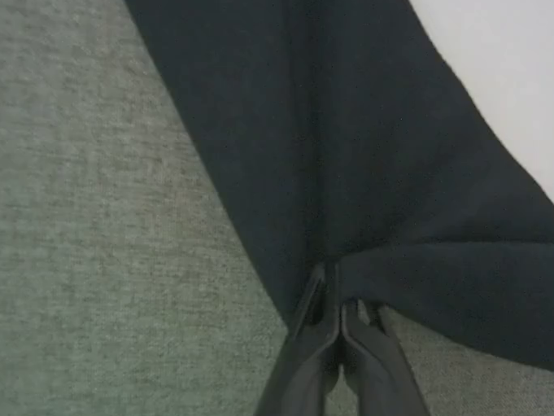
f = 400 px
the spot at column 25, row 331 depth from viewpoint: 0.11 m.
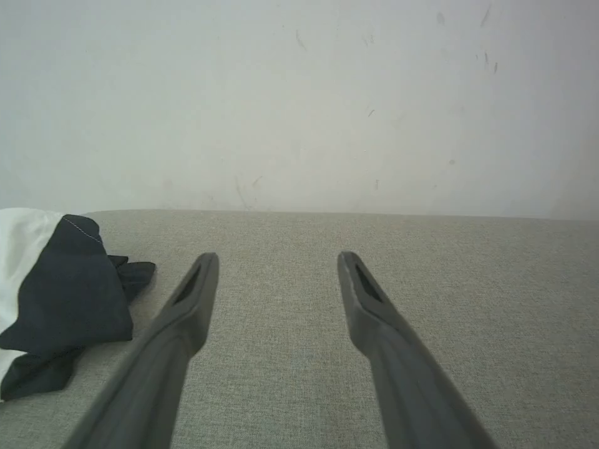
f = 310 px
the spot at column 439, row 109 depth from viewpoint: 0.50 m.
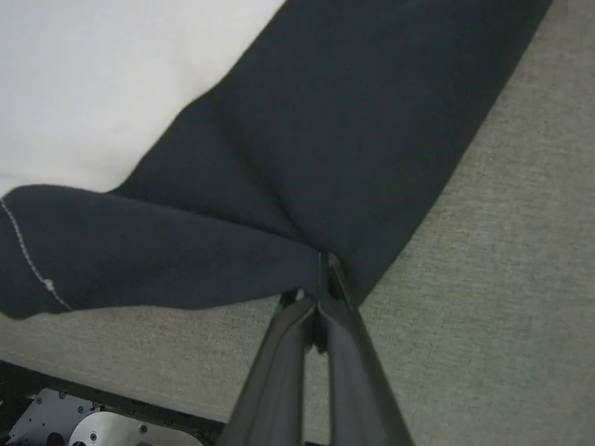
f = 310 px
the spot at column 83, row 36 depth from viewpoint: 0.12 m.
